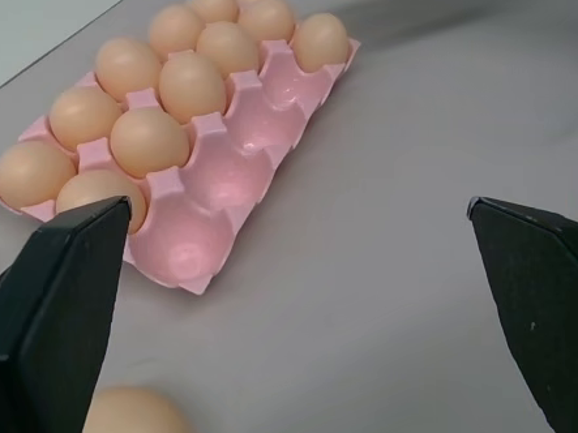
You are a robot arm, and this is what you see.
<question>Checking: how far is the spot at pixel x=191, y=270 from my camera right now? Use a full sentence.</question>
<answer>The spot at pixel x=191, y=270 has a depth from the camera of 25.4 centimeters.</answer>
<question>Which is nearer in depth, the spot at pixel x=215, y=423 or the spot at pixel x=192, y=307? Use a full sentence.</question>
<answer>Between the spot at pixel x=215, y=423 and the spot at pixel x=192, y=307, the one that comes first in depth is the spot at pixel x=215, y=423.</answer>
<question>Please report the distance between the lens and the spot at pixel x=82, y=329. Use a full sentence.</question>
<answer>The camera sees the spot at pixel x=82, y=329 at a depth of 7.5 centimeters.</answer>
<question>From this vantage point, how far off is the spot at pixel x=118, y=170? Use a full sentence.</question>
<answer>The spot at pixel x=118, y=170 appears at a camera distance of 26.1 centimeters.</answer>
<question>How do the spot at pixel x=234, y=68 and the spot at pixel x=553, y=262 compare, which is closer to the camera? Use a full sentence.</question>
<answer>Looking at the spot at pixel x=234, y=68 and the spot at pixel x=553, y=262, what sits nearer the lens is the spot at pixel x=553, y=262.</answer>
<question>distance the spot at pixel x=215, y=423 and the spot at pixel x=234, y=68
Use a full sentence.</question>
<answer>Between the spot at pixel x=215, y=423 and the spot at pixel x=234, y=68, the distance is 20.2 centimeters.</answer>
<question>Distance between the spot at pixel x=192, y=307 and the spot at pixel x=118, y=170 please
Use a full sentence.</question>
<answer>The direct distance between the spot at pixel x=192, y=307 and the spot at pixel x=118, y=170 works out to 8.1 centimeters.</answer>
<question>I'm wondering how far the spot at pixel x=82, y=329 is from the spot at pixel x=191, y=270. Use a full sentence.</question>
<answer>As the crow flies, the spot at pixel x=191, y=270 to the spot at pixel x=82, y=329 is 18.0 centimeters.</answer>
